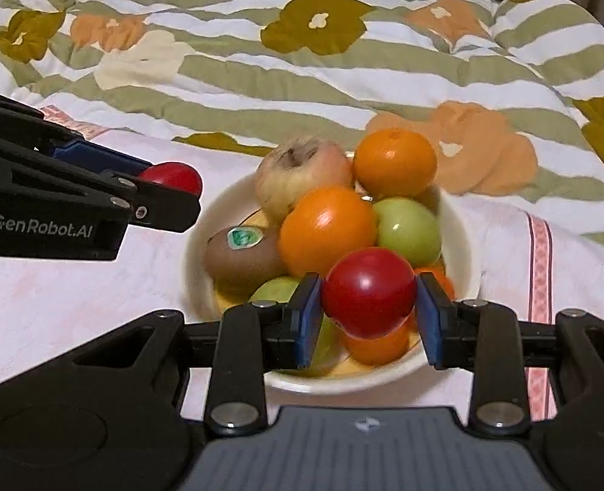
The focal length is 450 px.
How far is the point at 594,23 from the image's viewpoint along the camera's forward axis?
0.776m

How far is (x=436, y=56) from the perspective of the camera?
2.533ft

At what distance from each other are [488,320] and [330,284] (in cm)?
5.8

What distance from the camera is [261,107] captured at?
0.776m

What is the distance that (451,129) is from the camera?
2.278 feet

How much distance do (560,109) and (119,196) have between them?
0.763m

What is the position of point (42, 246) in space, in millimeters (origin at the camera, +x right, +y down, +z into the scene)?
(-70, 3, 107)

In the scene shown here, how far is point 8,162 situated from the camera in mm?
106

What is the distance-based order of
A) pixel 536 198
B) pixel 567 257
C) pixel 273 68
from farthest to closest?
1. pixel 273 68
2. pixel 536 198
3. pixel 567 257

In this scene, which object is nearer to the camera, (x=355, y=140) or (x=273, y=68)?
(x=355, y=140)

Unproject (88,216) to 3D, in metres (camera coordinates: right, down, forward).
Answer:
(-0.060, -0.006, 0.117)

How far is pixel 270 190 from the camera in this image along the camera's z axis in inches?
11.86

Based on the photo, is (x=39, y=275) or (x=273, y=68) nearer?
(x=39, y=275)

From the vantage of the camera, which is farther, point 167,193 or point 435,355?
point 167,193

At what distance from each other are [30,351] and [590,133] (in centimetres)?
84.1

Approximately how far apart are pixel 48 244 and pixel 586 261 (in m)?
0.336

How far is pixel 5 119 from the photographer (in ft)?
0.504

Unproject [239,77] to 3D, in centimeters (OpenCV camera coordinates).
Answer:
(-12.7, -32.0, 83.5)

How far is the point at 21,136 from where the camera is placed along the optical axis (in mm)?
165

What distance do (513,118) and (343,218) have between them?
1.890ft

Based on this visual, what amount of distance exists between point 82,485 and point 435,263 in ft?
0.887

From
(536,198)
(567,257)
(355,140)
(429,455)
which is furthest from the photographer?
(355,140)

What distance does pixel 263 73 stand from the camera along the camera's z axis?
836 mm
